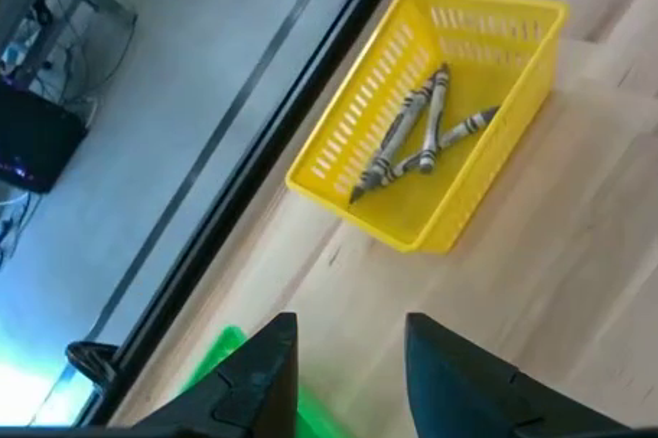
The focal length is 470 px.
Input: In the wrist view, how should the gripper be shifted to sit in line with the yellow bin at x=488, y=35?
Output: 96 mm to the right; 86 mm up
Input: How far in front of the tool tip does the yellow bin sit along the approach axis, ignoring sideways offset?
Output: about 216 mm
